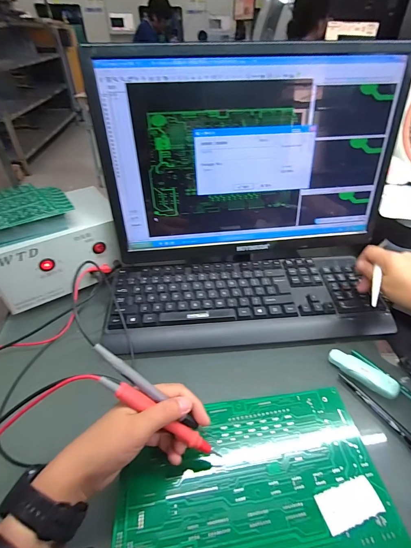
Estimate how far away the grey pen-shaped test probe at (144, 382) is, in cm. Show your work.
Edges: (94, 345), (197, 428)
Actual size: about 12.8 cm
Size in pixels = sqrt((197 - 94)^2 + (428 - 345)^2) = 132 px
Focal length: about 290 px
Depth = focal length * actual size / size in pixels = 290 * 12.8 / 132 = 28.1 cm
